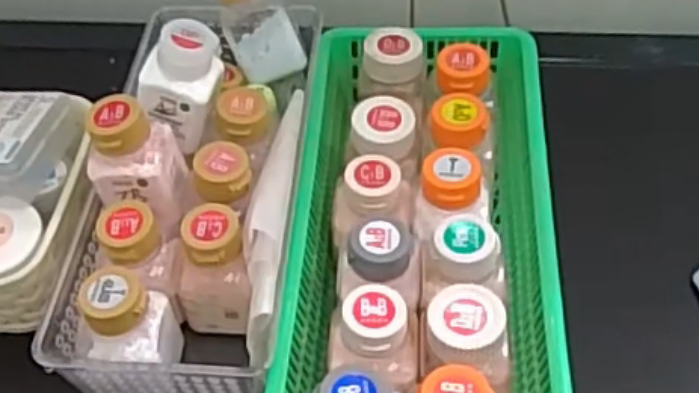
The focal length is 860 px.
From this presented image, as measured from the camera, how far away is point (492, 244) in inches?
16.15

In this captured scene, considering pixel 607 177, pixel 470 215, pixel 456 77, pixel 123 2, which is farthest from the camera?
pixel 123 2

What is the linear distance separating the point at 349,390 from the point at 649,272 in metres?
0.302

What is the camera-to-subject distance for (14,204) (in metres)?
0.467

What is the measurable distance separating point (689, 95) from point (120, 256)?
396 mm

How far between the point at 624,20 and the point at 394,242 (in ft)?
1.037

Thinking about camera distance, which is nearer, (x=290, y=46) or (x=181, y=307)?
(x=181, y=307)

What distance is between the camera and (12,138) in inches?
18.29

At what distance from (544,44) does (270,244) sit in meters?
0.296

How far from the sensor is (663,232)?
58.8cm

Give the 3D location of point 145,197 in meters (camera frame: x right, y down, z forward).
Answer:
(-0.106, 0.000, 0.444)

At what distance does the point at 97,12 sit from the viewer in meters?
0.798

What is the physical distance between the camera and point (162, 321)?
416mm

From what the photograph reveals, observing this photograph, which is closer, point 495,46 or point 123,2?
point 495,46

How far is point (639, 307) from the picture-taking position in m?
0.582

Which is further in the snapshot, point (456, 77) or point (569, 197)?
point (569, 197)

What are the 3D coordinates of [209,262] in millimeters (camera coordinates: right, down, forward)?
(-68, 32, 420)

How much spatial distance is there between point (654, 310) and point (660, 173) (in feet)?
0.303

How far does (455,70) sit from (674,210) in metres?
0.202

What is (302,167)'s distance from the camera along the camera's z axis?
46.4 centimetres

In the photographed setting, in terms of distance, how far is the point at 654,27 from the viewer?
626 millimetres

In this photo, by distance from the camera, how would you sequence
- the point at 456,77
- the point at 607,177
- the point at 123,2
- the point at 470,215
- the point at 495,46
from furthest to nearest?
the point at 123,2
the point at 607,177
the point at 495,46
the point at 456,77
the point at 470,215

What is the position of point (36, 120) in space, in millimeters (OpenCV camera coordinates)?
(-176, -43, 478)
